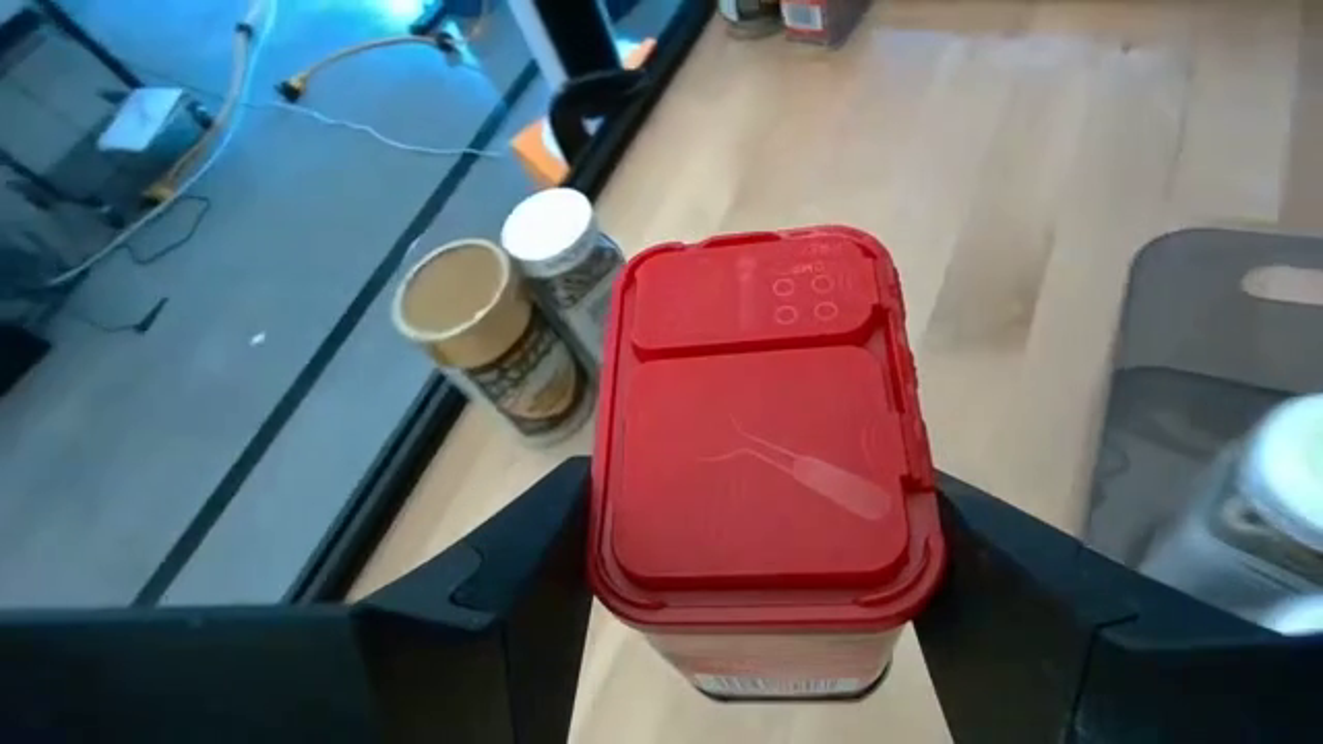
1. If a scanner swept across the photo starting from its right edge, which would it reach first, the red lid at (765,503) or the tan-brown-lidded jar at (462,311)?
the red lid
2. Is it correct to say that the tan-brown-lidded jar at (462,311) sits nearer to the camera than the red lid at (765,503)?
no
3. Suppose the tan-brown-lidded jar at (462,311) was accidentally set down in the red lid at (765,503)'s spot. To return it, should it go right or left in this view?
left
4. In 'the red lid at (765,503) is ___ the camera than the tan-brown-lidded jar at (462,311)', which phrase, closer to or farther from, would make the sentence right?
closer to
